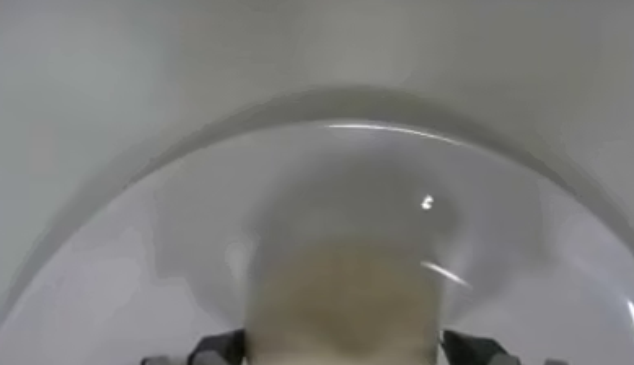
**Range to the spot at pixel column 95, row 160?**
0.248 m.

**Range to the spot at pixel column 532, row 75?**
0.260 m.

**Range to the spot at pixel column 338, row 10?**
0.260 m.

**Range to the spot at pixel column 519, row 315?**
0.238 m.

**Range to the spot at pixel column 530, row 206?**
0.239 m.

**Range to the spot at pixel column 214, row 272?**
0.231 m.

